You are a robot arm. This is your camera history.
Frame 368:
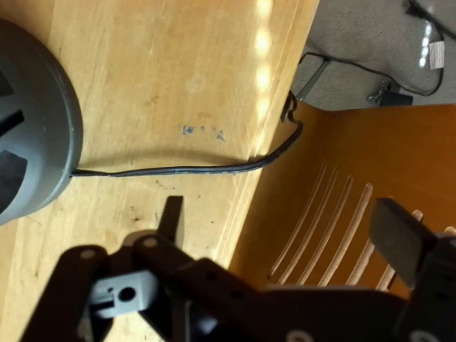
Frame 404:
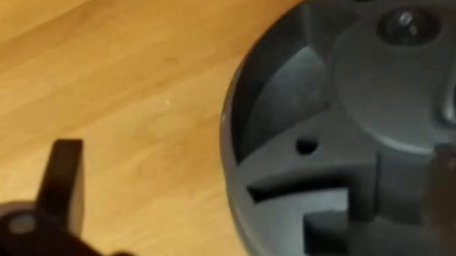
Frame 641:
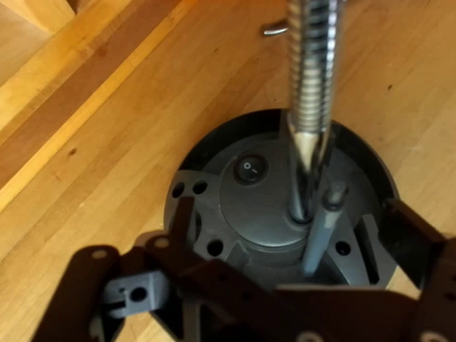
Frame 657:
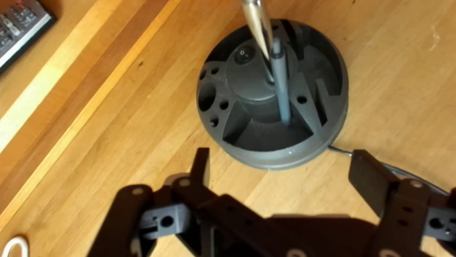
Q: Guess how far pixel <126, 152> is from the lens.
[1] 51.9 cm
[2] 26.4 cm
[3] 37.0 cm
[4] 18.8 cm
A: [3] 37.0 cm
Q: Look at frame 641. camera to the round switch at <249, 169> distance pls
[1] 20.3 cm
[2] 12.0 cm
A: [1] 20.3 cm
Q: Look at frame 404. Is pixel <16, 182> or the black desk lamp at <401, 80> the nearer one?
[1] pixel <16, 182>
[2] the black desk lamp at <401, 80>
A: [2] the black desk lamp at <401, 80>
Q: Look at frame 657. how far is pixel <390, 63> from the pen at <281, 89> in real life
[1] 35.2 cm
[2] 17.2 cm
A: [2] 17.2 cm
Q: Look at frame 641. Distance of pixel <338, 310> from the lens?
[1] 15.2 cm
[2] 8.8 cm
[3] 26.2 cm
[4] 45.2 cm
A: [2] 8.8 cm
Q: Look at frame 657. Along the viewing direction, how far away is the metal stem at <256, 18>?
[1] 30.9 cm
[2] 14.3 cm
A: [2] 14.3 cm
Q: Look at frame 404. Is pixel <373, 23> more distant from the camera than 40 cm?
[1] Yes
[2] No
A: [2] No
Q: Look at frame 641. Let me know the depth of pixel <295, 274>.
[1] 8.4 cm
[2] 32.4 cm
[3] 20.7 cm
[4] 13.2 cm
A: [3] 20.7 cm
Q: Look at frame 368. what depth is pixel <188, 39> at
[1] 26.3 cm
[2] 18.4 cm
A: [1] 26.3 cm
